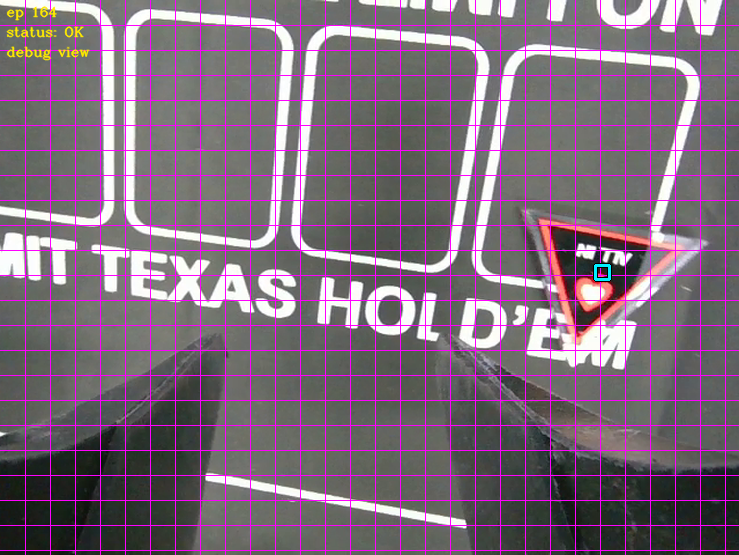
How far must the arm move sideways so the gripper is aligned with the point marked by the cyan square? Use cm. right: 11.4 centimetres
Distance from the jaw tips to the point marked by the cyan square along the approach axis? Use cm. 6.4 centimetres
